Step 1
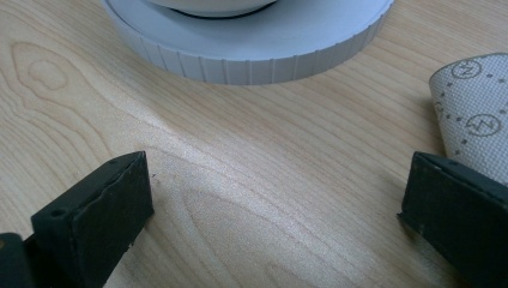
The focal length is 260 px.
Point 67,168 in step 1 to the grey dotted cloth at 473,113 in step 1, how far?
15.1 centimeters
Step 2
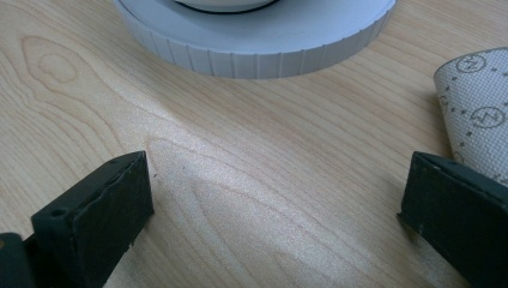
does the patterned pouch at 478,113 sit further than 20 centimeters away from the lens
Nope
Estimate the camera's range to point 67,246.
5.0 centimeters
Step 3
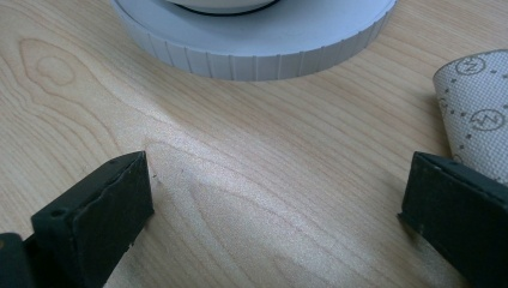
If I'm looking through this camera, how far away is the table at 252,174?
10.1 centimeters
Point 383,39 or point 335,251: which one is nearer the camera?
Point 335,251
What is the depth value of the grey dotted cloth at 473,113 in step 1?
8.9 centimeters
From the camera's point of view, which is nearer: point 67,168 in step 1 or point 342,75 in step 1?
Point 67,168 in step 1
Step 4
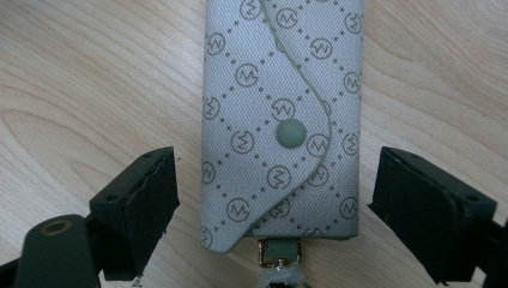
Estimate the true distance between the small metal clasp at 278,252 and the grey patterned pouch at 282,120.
5.6 centimeters
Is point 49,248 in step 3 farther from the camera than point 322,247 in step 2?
Nope
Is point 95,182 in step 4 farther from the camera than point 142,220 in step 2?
Yep
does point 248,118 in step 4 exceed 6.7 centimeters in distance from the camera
Yep
